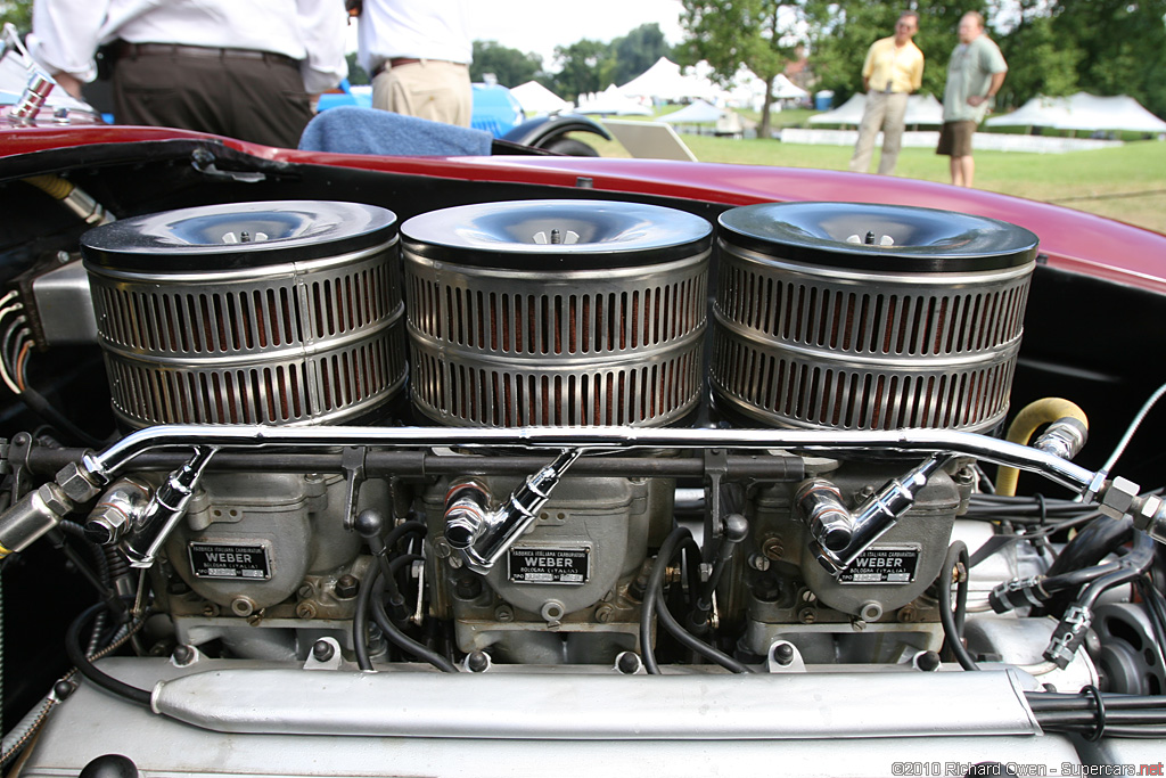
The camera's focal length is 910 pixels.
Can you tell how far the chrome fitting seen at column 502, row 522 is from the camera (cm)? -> 44.9 centimetres
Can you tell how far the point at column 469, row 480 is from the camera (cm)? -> 47.4 centimetres
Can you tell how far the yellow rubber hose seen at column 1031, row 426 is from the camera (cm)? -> 58.5 centimetres
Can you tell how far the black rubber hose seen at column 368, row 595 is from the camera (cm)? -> 52.6 centimetres
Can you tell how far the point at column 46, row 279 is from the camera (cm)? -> 54.9 centimetres
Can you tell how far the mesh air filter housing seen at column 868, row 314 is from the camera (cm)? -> 44.9 centimetres
